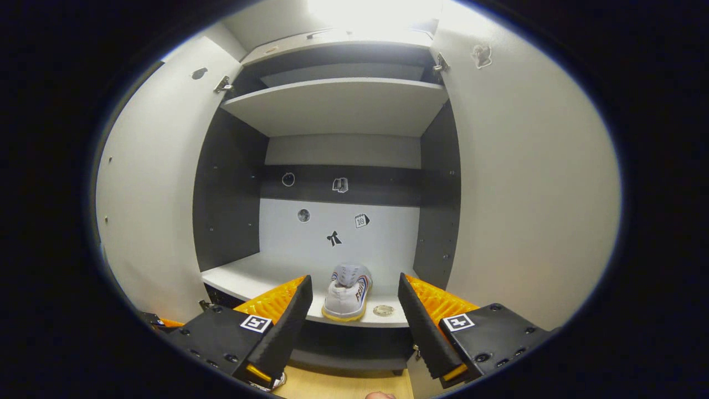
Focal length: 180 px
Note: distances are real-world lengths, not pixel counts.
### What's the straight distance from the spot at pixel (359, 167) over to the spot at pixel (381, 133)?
I'd say 129 mm.

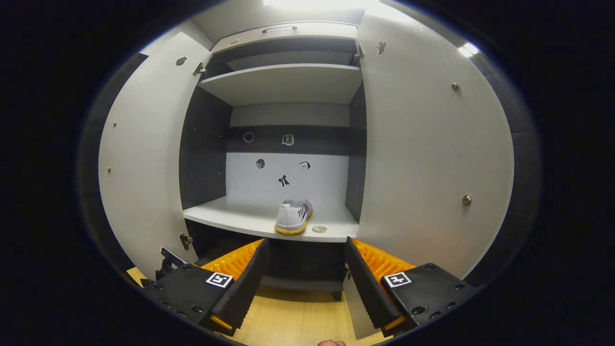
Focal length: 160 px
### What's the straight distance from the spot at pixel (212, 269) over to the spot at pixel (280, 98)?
I'd say 574 mm.

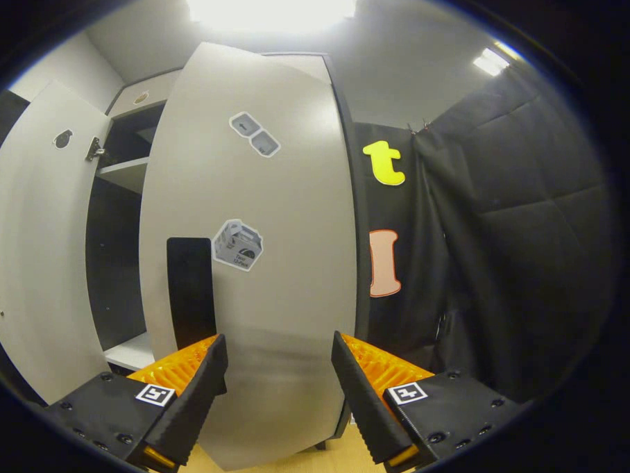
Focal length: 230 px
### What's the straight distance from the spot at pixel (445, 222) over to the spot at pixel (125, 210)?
I'd say 1165 mm.

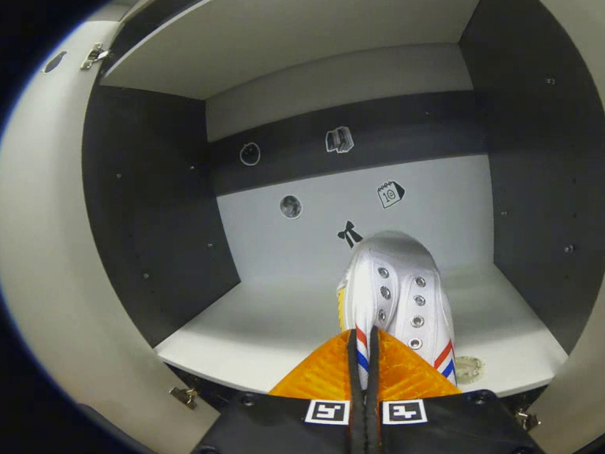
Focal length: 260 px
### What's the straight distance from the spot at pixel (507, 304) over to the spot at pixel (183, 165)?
I'd say 538 mm.

